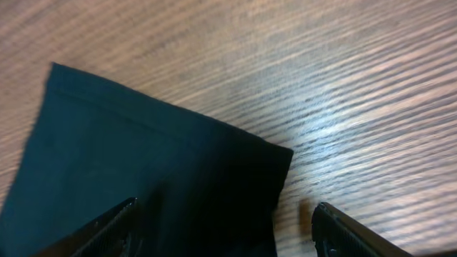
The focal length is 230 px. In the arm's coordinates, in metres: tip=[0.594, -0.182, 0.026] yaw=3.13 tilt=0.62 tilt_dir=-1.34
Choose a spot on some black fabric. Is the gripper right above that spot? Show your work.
Black fabric: pixel (119, 146)
Spot straight below the gripper: (236, 200)
Error right in the image ≈ -0.069 m
Error up in the image ≈ 0.028 m
Image right, in the arm's axes = (cos(yaw), sin(yaw)) = (cos(3.13), sin(3.13)) = (-1.000, 0.012)
Image up, in the arm's axes = (-sin(yaw), cos(yaw)) = (-0.012, -1.000)
Move = error right · image right + error up · image up = -0.069 · (-1.000, 0.012) + 0.028 · (-0.012, -1.000) = (0.069, -0.029) m
New position = tip + move = (0.594, -0.182) + (0.069, -0.029) = (0.663, -0.211) m
Distance to move = √(0.069² + (-0.029)²) = 0.075 m
Lined up (within 0.02 m)? 0.075 ≥ 0.02, so no
